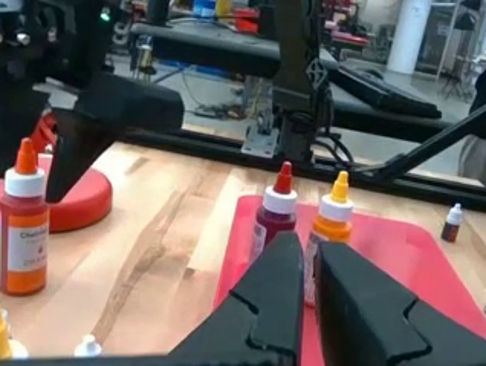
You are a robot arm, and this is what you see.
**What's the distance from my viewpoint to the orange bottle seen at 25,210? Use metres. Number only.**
0.360

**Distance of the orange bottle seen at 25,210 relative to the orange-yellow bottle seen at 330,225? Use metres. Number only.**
0.241

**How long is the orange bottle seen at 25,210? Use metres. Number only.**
0.119

